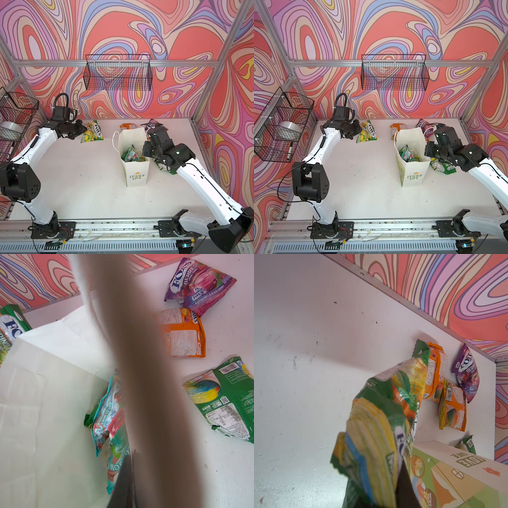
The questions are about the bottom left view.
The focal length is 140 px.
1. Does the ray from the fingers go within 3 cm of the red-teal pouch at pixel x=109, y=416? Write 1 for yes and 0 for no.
0
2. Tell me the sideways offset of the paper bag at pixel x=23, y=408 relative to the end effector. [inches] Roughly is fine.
5 in left
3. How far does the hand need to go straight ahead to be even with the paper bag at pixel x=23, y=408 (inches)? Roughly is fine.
About 3 in
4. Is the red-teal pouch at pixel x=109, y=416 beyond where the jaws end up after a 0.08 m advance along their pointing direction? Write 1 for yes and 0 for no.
1
